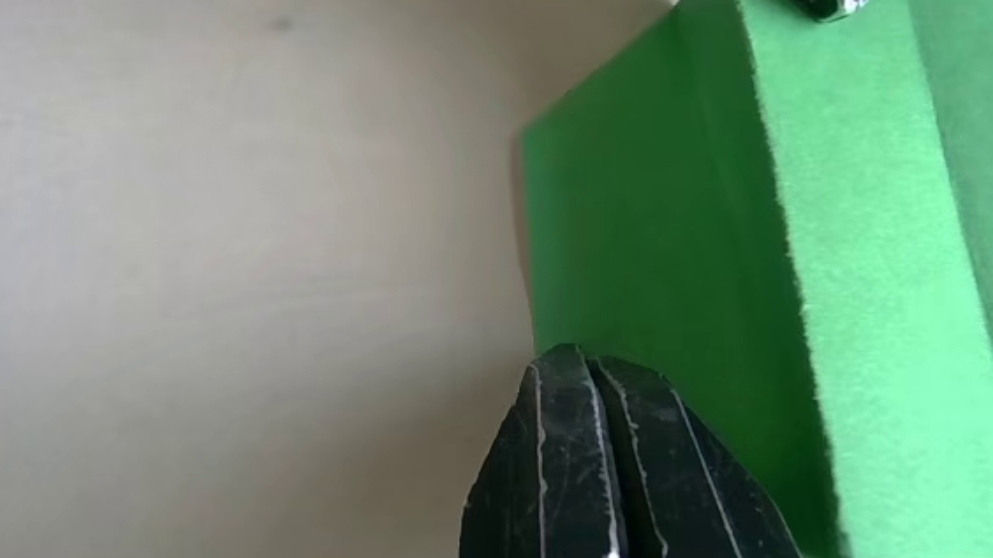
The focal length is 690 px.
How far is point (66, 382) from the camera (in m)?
0.092
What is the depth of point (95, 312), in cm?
9.6
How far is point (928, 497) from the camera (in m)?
0.086
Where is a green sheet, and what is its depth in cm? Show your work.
Pixel: (775, 198)
Opposite edges: (815, 23), (815, 557)
Span in the image = 557 - 23 = 534 px
Actual span ≈ 7.7 cm
Depth = focal length * actual span / span in the image = 690 * 7.7 / 534 = 9.9 cm
